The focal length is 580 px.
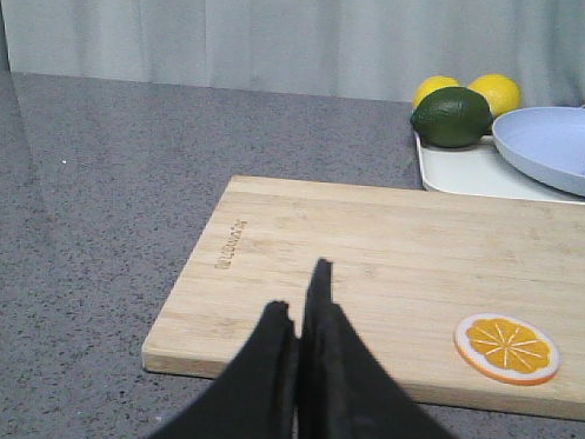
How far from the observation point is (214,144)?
64.8cm

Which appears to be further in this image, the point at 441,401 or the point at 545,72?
the point at 545,72

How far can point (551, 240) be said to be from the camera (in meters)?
0.449

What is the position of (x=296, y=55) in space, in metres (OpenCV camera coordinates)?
(0.005, -0.227, 0.799)

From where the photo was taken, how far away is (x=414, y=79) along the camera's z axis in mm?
797

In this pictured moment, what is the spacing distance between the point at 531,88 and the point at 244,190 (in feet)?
1.589

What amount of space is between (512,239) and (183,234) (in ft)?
0.861

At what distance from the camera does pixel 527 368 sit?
12.49 inches

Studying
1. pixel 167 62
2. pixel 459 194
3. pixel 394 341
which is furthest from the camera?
pixel 167 62

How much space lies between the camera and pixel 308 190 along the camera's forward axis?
20.25 inches

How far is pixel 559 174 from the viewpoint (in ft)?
1.740

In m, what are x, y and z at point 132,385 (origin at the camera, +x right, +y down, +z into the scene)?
(-0.089, 0.092, 0.327)

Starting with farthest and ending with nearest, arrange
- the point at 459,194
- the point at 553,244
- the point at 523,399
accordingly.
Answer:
the point at 459,194 → the point at 553,244 → the point at 523,399

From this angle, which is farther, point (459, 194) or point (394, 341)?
point (459, 194)

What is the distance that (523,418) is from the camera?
31.4 cm

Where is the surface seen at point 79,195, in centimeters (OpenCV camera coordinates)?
(-19.1, -2.1, 52.7)

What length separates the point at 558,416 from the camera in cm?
31.1

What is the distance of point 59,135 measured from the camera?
65.4 centimetres

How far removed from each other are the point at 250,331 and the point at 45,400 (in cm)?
11.5

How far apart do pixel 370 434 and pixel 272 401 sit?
16mm

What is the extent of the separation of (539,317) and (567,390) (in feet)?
0.204

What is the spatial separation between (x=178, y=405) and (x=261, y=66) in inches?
23.19

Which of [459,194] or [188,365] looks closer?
[188,365]
